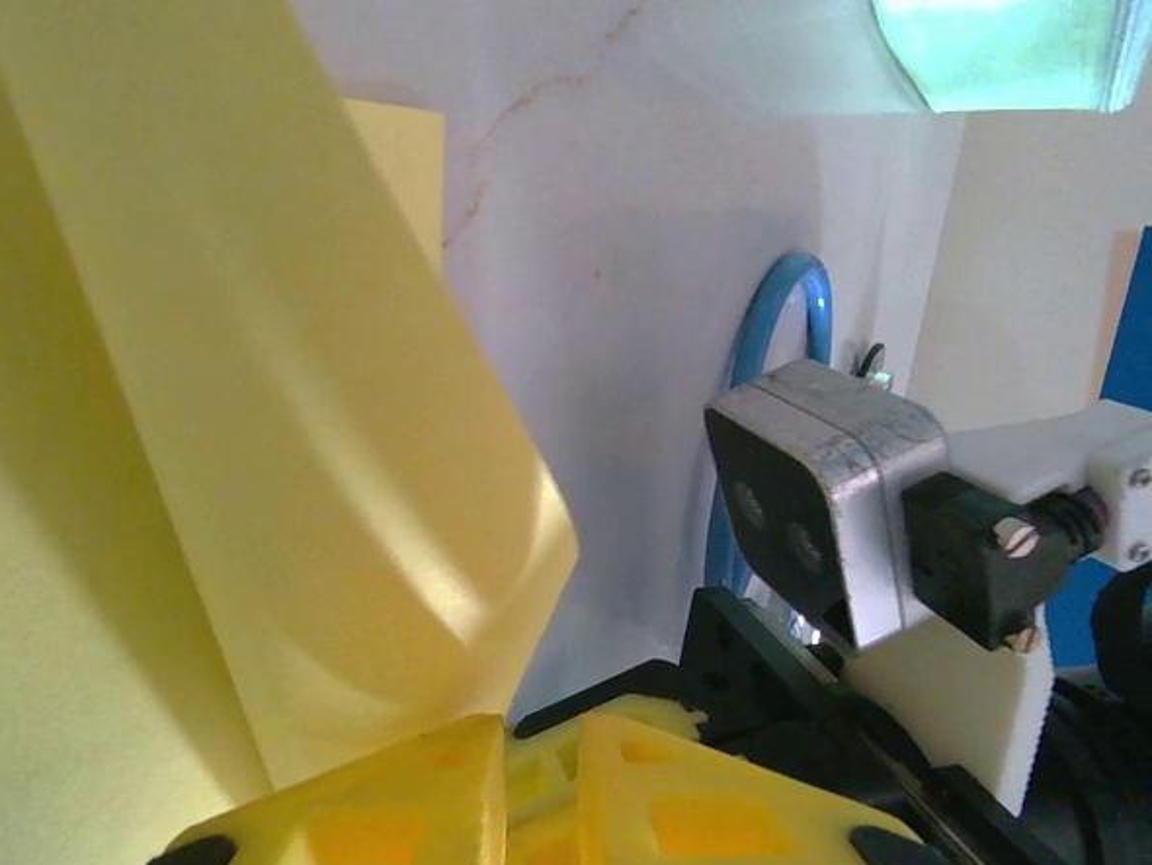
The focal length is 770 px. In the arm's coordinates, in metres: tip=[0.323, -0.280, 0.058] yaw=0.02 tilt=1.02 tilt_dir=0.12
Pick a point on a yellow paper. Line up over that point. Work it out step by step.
Yellow paper: at (368, 516)
Where the gripper would land: (429, 706)
Gap right in the image ≈ -0.003 m
Gap up in the image ≈ 0.028 m
Image right, in the arm's axes = (cos(yaw), sin(yaw)) = (cos(0.02), sin(0.02)) = (1.000, 0.020)
Image up, in the arm's axes = (-sin(yaw), cos(yaw)) = (-0.020, 1.000)
Move = gap right · image right + gap up · image up = -0.003 · (1.000, 0.020) + 0.028 · (-0.020, 1.000) = (-0.004, 0.028) m
Goal = tip + move = (0.323, -0.280) + (-0.004, 0.028) = (0.319, -0.252) m
Length of the move = √((-0.004)² + 0.028²) = 0.028 m
Lined up before moving (within 0.02 m)? 0.028 ≥ 0.02, so no
